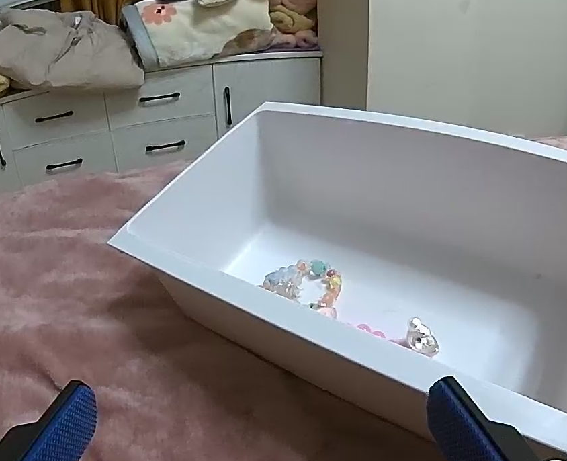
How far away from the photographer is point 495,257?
0.281 meters

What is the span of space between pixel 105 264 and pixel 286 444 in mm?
215

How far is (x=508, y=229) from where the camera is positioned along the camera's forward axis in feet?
0.856

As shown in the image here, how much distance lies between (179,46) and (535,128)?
54.01 inches

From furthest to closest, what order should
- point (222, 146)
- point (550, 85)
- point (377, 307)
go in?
point (550, 85) → point (222, 146) → point (377, 307)

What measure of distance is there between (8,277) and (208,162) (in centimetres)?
20.4

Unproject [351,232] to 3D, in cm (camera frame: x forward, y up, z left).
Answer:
(34.8, -0.1, -5.8)

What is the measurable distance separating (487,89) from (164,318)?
1.341m

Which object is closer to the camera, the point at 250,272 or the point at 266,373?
the point at 266,373

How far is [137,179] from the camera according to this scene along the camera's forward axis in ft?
1.408

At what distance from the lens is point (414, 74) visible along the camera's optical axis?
1.099 m

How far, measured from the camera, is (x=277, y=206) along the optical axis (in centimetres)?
38.0

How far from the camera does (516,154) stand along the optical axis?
22.7 cm

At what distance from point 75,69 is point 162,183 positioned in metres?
0.890

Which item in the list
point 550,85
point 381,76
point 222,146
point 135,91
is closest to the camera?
point 222,146

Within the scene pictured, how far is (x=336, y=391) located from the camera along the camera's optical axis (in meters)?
0.228

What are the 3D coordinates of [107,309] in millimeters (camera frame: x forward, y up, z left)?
(286, -58, 133)

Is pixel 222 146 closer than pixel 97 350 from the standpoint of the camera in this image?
No

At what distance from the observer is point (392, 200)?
31.4 centimetres

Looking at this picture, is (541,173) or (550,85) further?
(550,85)

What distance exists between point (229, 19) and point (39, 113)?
674 mm

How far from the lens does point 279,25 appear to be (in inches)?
51.27

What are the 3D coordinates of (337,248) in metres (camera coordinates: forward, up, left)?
(0.342, -0.015, -0.045)
